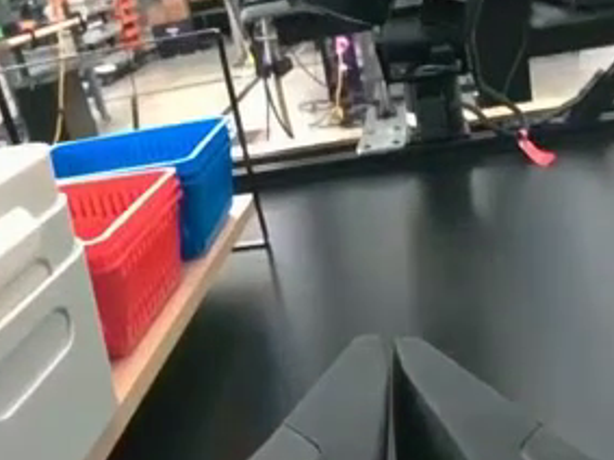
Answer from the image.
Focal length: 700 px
[request] What's the depth of the point at (x=59, y=263) in this frame?
(A) 0.076 meters
(B) 0.152 meters
(C) 0.301 meters
(D) 0.600 meters
[reply] C
[request] whats closer to the camera the point at (x=131, y=159) or the point at (x=530, y=309)
(A) the point at (x=131, y=159)
(B) the point at (x=530, y=309)
[reply] B
[request] Check whether the point at (x=382, y=72) lies at a greater depth than the point at (x=582, y=192).
(A) No
(B) Yes
[reply] B
[request] Are the camera and the point at (x=178, y=398) separated by more than 1 meter?
(A) No
(B) Yes
[reply] A
[request] Estimate how far the point at (x=59, y=263) lies from the point at (x=178, y=398) in the physical scene.
(A) 0.147 meters
(B) 0.220 meters
[reply] A
[request] From this vantage point, how far off is the point at (x=565, y=170)?
(A) 1.287 meters
(B) 5.680 meters
(C) 0.613 meters
(D) 2.704 meters
[reply] C
[request] Compute the norm of the vector from the point at (x=582, y=192) to the point at (x=382, y=72).
(A) 0.223 meters
(B) 0.131 meters
[reply] A
